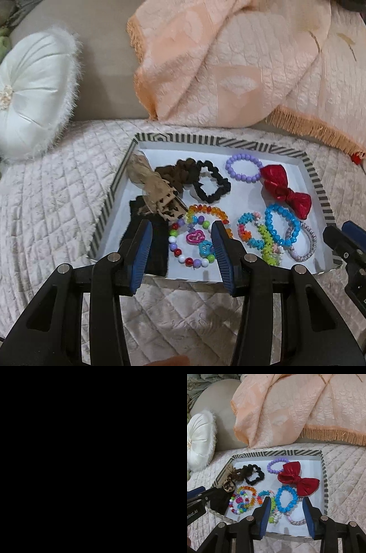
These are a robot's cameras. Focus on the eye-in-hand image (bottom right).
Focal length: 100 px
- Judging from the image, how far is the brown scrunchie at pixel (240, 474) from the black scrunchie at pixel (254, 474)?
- Approx. 4.3 cm
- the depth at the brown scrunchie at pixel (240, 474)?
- Approx. 29.2 cm
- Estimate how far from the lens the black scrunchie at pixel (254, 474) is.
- Approx. 30.1 cm
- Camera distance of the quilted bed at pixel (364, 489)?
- Approx. 16.4 cm
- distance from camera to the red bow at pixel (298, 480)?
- Approx. 21.7 cm
